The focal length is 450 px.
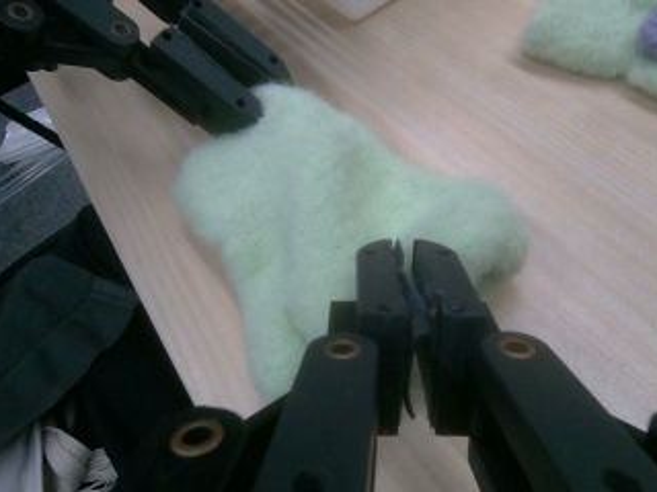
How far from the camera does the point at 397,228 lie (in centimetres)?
11.0

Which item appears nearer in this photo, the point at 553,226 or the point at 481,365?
the point at 481,365

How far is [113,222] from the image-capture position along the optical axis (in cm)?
18.5

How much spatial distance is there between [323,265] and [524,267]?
0.067m

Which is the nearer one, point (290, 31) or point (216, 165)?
point (216, 165)

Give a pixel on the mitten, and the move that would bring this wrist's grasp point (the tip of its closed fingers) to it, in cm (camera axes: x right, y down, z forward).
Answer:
(337, 206), offset (-1.5, -1.6, -0.5)

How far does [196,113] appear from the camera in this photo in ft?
0.489

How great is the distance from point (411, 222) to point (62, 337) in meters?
0.236

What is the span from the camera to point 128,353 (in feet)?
0.827

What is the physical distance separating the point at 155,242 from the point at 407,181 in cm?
10.2

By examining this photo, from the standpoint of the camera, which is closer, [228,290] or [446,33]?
[228,290]

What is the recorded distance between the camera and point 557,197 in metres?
0.137

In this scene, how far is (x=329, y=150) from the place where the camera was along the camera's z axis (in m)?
0.118

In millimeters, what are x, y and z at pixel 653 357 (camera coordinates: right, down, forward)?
(84, 29, 109)

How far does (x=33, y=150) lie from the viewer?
1282 millimetres

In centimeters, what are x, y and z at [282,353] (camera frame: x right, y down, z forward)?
(-1.0, 2.4, 10.1)

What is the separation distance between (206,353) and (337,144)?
7.9cm

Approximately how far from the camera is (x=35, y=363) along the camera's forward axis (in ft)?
0.832
